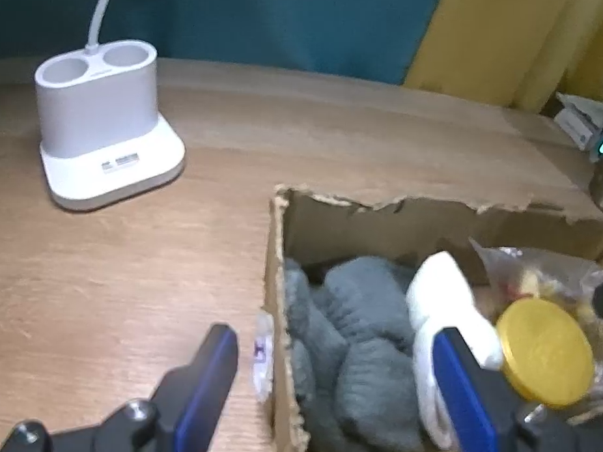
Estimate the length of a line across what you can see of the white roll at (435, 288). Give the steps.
Real size ≈ 3.0 cm
Edges: (407, 299), (464, 277)
Size in pixels = √((464 − 407)² + (299 − 277)²) = 61 px
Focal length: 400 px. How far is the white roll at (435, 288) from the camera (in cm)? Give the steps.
Depth = focal length × real size / size in pixels = 400 × 3.0 / 61 = 19.7 cm
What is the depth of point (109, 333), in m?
0.181
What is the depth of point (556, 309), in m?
0.174
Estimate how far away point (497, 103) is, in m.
0.503
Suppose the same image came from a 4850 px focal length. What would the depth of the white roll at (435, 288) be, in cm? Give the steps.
Depth = focal length × real size / size in pixels = 4850 × 3.0 / 61 = 238.5 cm
